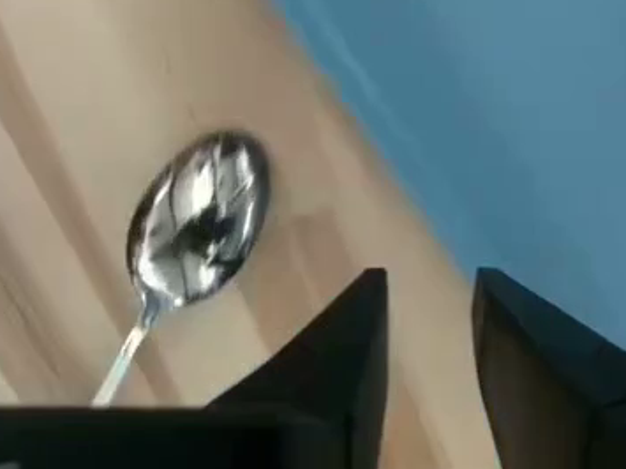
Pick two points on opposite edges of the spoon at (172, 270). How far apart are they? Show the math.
Real size ~ 2.8 cm
Edges: (127, 240), (209, 295)
Size in the image = sqrt((209 - 127)**2 + (295 - 240)**2) = 99 px
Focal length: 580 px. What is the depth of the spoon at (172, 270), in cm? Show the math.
Distance from the camera = focal length * real size / size in the image = 580 * 2.8 / 99 = 16.4 cm
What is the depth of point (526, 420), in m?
0.079
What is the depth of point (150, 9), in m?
0.143
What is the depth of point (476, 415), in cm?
18.9
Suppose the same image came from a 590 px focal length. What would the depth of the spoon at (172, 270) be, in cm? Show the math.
Distance from the camera = focal length * real size / size in the image = 590 * 2.8 / 99 = 16.7 cm
